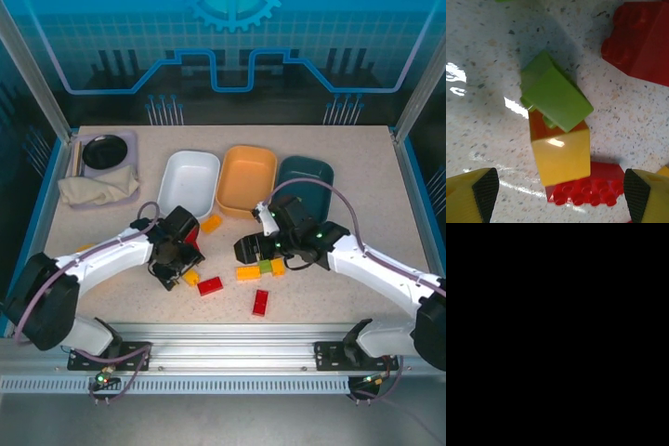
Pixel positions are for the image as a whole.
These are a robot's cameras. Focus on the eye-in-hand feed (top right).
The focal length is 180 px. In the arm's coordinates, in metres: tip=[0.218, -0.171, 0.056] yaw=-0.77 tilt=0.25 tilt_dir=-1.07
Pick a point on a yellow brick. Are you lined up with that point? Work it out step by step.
Yellow brick: pixel (560, 158)
Going straight down, the gripper lands at: (556, 161)
Offset right in the image ≈ 0.003 m
Offset up in the image ≈ 0.001 m
Image right, in the arm's axes = (cos(yaw), sin(yaw)) = (cos(-0.77), sin(-0.77)) = (0.718, -0.696)
Image up, in the arm's axes = (-sin(yaw), cos(yaw)) = (0.696, 0.718)
Move = offset right × image right + offset up × image up = 0.003 × (0.718, -0.696) + 0.001 × (0.696, 0.718) = (0.003, -0.001) m
Goal = tip + move = (0.218, -0.171) + (0.003, -0.001) = (0.221, -0.172) m
Distance to move = √(0.003² + (-0.001)²) = 0.003 m
Lined up (within 0.02 m)? 0.003 < 0.02, so yes
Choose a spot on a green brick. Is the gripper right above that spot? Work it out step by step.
Green brick: pixel (556, 95)
Going straight down, the gripper lands at: (556, 161)
Offset right in the image ≈ 0.001 m
Offset up in the image ≈ 0.041 m
Image right, in the arm's axes = (cos(yaw), sin(yaw)) = (cos(-0.77), sin(-0.77)) = (0.718, -0.696)
Image up, in the arm's axes = (-sin(yaw), cos(yaw)) = (0.696, 0.718)
Move = offset right × image right + offset up × image up = 0.001 × (0.718, -0.696) + 0.041 × (0.696, 0.718) = (0.029, 0.029) m
Goal = tip + move = (0.218, -0.171) + (0.029, 0.029) = (0.247, -0.142) m
Distance to move = √(0.029² + 0.029²) = 0.041 m
Lined up (within 0.02 m)? 0.041 ≥ 0.02, so no
